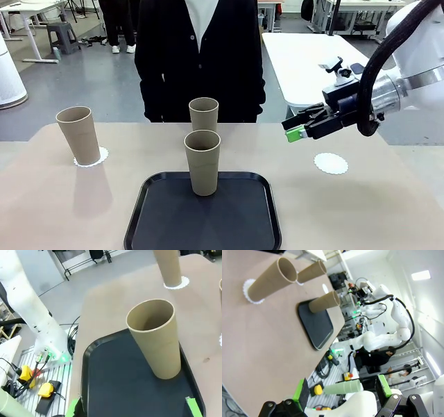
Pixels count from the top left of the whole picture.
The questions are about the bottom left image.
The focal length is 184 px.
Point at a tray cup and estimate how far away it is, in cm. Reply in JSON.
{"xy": [156, 337], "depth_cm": 28.6}
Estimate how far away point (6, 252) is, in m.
0.483
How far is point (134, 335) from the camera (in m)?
0.300
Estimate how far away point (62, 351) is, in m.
0.793
